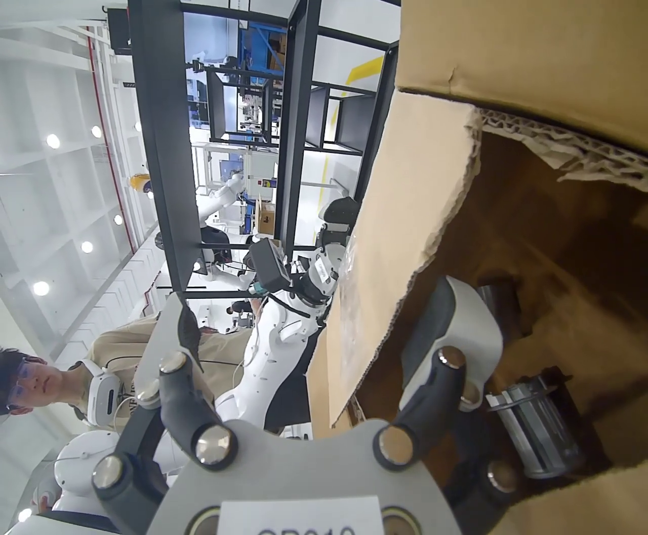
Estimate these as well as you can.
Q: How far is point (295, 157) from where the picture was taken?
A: 611 millimetres
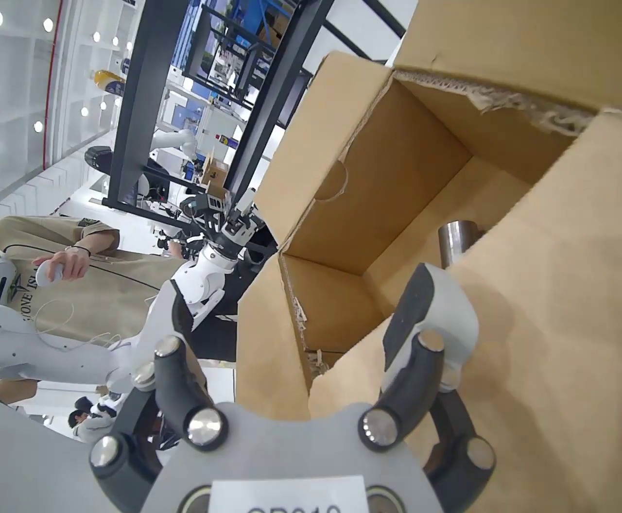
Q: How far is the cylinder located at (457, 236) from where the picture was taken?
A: 232 millimetres
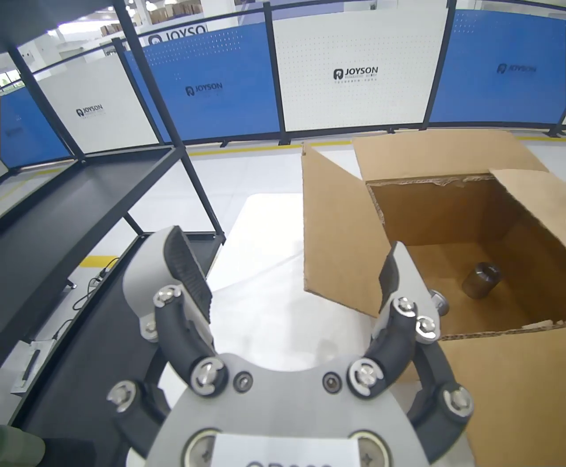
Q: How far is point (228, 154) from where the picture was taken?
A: 2313 millimetres
